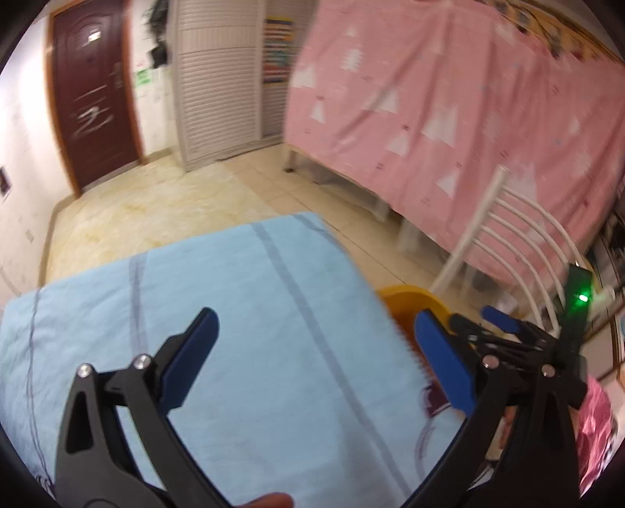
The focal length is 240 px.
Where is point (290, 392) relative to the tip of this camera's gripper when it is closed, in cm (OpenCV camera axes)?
(-2.1, 8.2, 3.6)

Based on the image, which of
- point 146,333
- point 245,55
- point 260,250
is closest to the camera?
point 146,333

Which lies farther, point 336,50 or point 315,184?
point 315,184

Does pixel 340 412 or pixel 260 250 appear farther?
pixel 260 250

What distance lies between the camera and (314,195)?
1710 mm

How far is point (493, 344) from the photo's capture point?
14.5cm

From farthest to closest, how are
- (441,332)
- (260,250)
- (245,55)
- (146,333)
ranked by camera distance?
(245,55)
(260,250)
(146,333)
(441,332)

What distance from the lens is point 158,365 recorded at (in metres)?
0.064

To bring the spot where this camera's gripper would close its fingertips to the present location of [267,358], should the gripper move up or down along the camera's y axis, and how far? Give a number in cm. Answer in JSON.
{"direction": "down", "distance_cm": 6.0}

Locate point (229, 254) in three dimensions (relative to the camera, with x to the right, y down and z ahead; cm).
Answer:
(-9.8, 0.8, 26.0)

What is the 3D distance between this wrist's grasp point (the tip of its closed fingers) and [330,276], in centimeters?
12.5

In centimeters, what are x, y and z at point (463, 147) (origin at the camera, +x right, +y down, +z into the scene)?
(70.2, -47.3, 92.0)

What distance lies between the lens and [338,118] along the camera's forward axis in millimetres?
1328

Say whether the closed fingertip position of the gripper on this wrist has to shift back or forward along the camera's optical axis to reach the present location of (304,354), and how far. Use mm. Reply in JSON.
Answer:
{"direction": "forward", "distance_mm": 62}

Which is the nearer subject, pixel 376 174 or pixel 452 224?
pixel 452 224

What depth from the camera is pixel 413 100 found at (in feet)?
3.311

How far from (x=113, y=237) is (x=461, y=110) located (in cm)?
219.0

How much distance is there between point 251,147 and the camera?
213.6cm

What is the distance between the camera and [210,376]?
0.166 m

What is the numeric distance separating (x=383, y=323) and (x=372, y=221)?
4.576 feet

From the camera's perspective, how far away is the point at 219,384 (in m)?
0.162

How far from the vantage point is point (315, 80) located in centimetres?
130.4

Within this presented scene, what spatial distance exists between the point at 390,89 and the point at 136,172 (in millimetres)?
2300

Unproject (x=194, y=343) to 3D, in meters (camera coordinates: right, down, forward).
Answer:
(-0.050, 0.040, 0.084)

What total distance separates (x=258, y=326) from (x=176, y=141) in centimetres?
207.6

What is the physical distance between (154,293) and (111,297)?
0.061 m

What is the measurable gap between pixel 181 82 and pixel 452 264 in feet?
6.559
